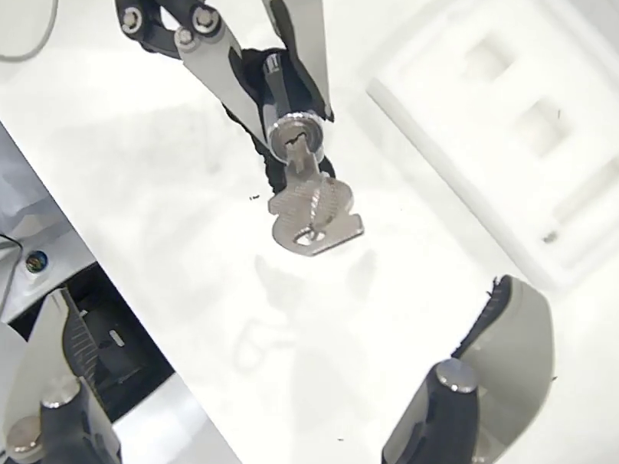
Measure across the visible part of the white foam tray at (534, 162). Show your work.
Actual span ≈ 21.7 cm
Opposite edges: (456, 191), (615, 52)
Span in pixels = sqrt((615 - 456)^2 + (191 - 52)^2) = 211 px
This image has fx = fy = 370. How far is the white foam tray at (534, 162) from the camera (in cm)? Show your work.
Depth = focal length * actual span / span in pixels = 370 * 21.7 / 211 = 38.1 cm
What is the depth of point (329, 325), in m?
0.439
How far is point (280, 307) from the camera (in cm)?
44.5
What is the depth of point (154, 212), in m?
0.456
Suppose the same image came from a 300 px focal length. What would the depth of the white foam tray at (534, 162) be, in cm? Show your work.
Depth = focal length * actual span / span in pixels = 300 * 21.7 / 211 = 30.9 cm
